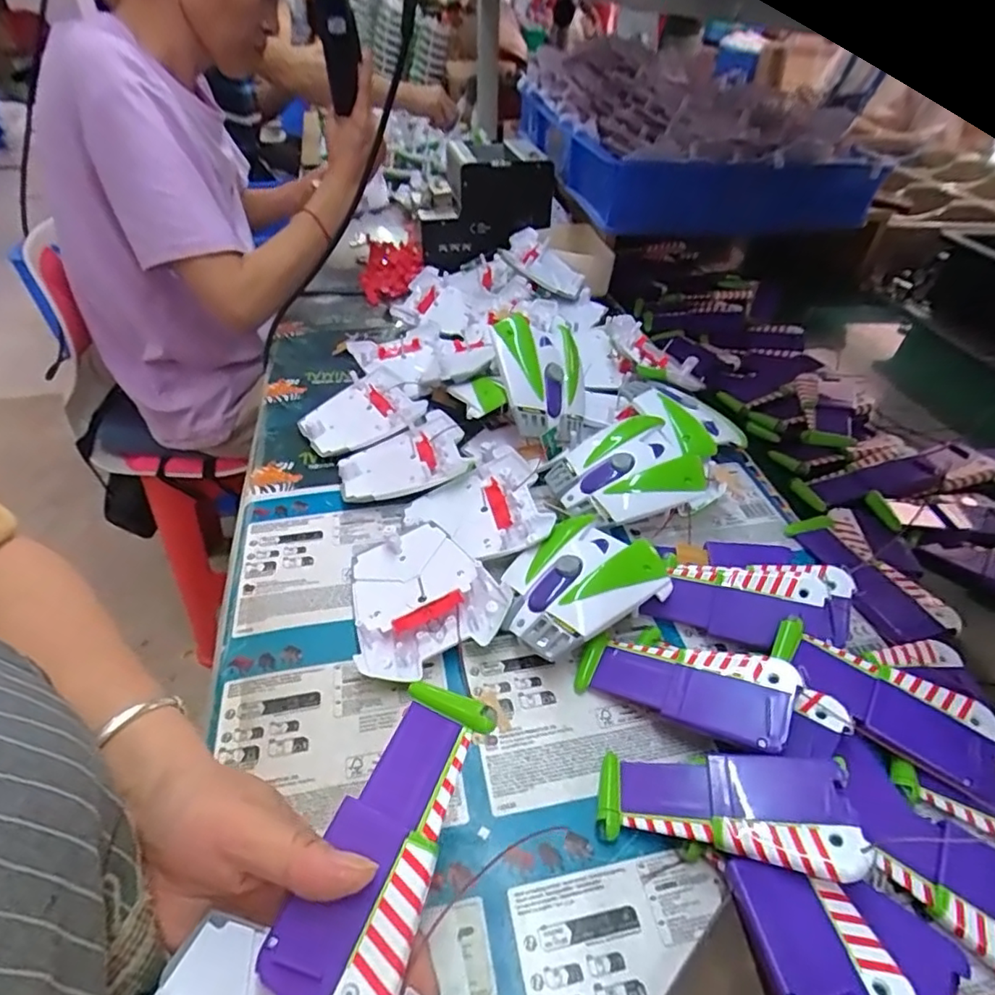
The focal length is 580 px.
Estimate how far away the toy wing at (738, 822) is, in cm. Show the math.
Edge pixels: (598, 796), (874, 849)
Real span ≈ 14.1 cm
Apparent span = √((874 - 598)² + (849 - 796)²) = 281 px
Depth = focal length · real span / apparent span = 580 · 14.1 / 281 = 29.1 cm
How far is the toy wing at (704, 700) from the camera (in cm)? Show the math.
Edge pixels: (583, 653), (793, 713)
Real span ≈ 12.8 cm
Apparent span = √((793 - 583)² + (713 - 653)²) = 218 px
Depth = focal length · real span / apparent span = 580 · 12.8 / 218 = 34.1 cm
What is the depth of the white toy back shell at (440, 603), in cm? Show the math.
Edge pixels: (352, 603), (511, 603)
Real span ≈ 10.9 cm
Apparent span = 511 - 352 = 159 px
Depth = focal length · real span / apparent span = 580 · 10.9 / 159 = 39.8 cm
